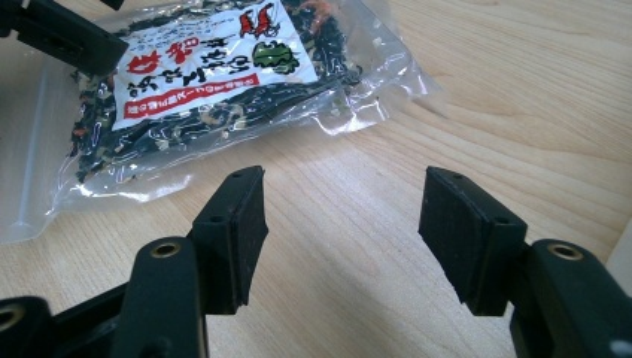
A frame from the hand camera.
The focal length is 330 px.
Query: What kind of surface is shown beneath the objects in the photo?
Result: It is a light surface with a wood-grain look.
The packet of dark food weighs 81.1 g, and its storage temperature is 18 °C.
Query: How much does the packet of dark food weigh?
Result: 81.1 g
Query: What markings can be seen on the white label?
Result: The label has red and black Japanese-looking writing, along with small red and green pictures.
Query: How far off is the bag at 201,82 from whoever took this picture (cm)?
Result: It's 18.8 centimetres away.
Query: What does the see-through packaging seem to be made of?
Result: Clear plastic
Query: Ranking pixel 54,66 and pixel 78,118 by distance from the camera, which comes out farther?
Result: Pixel 54,66 lies farther out.
